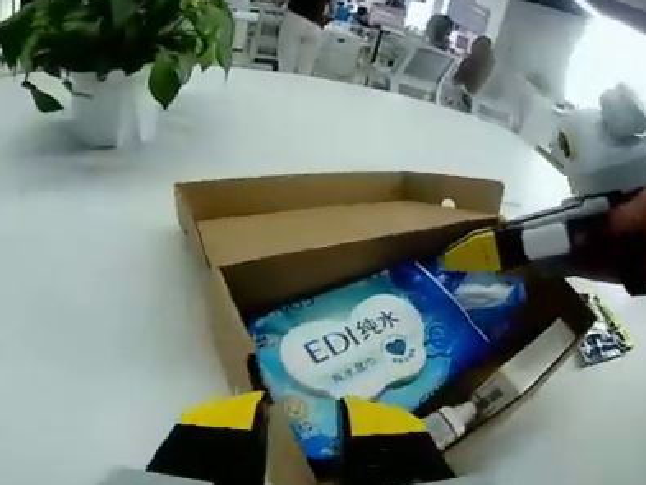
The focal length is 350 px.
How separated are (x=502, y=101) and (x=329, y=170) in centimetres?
281.9

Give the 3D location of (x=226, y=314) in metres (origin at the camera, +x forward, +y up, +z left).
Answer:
(0.184, -0.040, 0.053)

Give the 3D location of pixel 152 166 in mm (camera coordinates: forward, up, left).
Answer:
(421, 102, 231)

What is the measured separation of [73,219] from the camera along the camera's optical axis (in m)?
0.312

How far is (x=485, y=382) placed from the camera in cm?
22.6

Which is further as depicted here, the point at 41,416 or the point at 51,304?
the point at 51,304

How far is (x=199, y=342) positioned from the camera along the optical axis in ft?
0.822

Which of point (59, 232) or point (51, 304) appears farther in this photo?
point (59, 232)

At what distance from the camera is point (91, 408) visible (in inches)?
7.17

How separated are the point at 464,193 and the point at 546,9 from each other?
5711 millimetres

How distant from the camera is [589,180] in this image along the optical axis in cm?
18.7

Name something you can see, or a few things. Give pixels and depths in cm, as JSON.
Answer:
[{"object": "potted plant", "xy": [115, 22], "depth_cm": 26.2}, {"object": "blue soft pack", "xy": [350, 347], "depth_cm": 22.9}, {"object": "shoe box", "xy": [255, 207], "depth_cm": 35.5}]

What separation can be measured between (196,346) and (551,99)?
493.8cm

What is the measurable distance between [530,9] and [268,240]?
608.8 cm

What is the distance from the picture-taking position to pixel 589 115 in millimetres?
175

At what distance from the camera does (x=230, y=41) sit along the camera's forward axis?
446 mm

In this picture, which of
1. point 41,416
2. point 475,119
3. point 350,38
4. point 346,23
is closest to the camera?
point 41,416

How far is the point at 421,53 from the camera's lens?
211.5 cm
